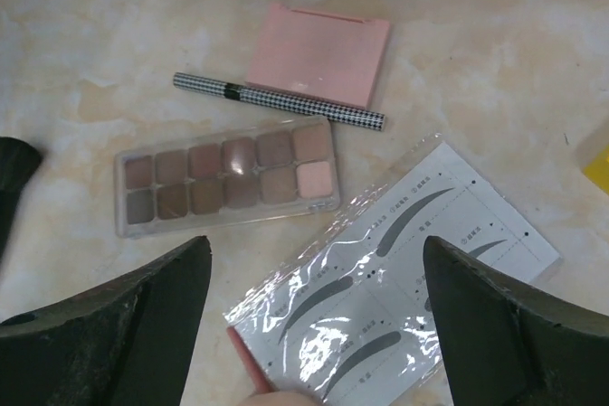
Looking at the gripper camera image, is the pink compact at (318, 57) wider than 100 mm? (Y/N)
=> N
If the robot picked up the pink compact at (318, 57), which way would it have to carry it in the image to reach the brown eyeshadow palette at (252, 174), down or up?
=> down
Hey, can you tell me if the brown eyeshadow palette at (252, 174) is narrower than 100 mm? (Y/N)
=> Y
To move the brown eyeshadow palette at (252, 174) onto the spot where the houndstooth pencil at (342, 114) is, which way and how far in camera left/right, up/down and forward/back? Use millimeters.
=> 52 mm to the right; 33 mm up; 9 mm back
